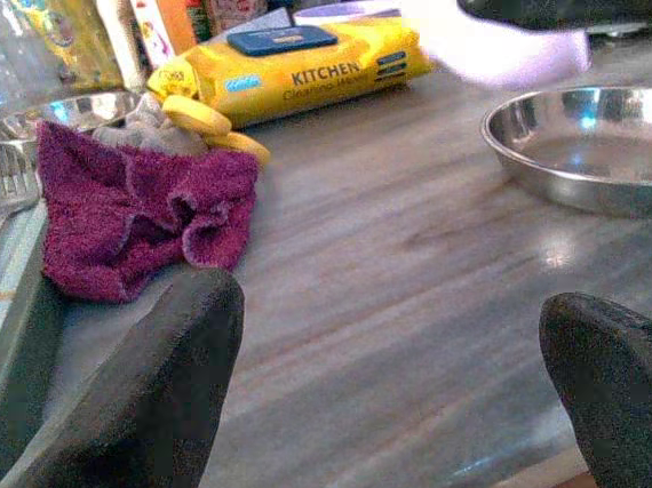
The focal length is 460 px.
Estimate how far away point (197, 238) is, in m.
0.23
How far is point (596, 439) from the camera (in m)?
0.08
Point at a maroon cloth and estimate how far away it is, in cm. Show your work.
Position in the image: (122, 206)
Edge pixels: (47, 207), (247, 239)
Size in the image = √((247 - 47)² + (239 - 207)²) = 203 px
True size ≈ 10.0 cm
Depth = focal length × true size / size in the image = 460 × 10.0 / 203 = 22.7 cm
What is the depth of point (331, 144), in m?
0.34
